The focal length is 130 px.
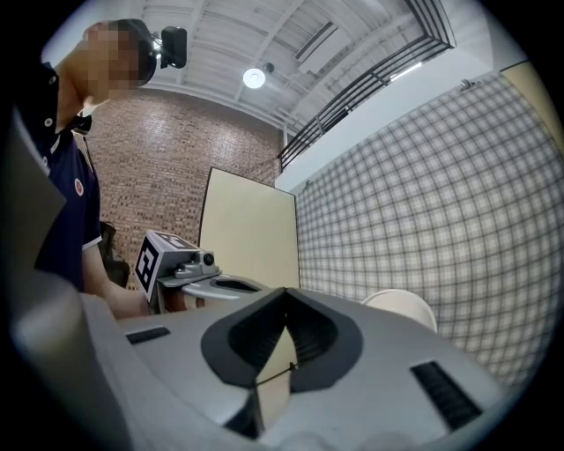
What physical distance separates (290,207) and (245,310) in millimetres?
1286

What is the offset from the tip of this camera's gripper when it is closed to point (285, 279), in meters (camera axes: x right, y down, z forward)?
(0.021, 0.416, 1.003)

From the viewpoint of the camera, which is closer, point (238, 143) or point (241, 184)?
point (241, 184)

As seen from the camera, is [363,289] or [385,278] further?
[363,289]

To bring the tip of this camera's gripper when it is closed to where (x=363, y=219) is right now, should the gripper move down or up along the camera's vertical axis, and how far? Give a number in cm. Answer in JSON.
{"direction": "up", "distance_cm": 8.7}

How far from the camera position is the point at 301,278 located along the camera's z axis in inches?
45.95

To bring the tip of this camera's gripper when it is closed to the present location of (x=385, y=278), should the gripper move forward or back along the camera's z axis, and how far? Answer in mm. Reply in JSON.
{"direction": "forward", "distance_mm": 423}

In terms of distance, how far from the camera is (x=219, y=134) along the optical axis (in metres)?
2.663

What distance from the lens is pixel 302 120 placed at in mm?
3767

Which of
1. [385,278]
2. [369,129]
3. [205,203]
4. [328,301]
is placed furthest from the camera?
[369,129]

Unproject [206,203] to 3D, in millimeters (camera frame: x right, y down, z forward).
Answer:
(-539, -154, 854)

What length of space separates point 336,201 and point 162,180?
280.2 centimetres

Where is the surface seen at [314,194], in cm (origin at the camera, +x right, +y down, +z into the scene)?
(26.4, -27.2, 111.3)

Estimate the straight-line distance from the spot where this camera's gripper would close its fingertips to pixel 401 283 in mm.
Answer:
674

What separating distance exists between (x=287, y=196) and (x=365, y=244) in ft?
2.907

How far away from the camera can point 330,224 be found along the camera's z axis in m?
0.920

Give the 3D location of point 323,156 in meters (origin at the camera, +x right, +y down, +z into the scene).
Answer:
(0.618, -1.065, 1.862)

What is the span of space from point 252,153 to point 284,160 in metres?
0.823

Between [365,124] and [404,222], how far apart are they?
1.477 m

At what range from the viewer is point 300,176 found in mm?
2351

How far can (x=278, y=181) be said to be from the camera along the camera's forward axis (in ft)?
9.761

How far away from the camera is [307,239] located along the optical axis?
115.0 centimetres

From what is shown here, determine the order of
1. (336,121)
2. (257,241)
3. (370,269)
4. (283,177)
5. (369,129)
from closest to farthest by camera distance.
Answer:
(370,269) → (257,241) → (369,129) → (336,121) → (283,177)

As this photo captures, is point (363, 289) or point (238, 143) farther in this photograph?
point (238, 143)

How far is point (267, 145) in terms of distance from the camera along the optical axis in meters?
3.381

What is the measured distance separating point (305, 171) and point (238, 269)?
77.32 inches

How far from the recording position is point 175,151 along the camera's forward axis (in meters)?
2.046
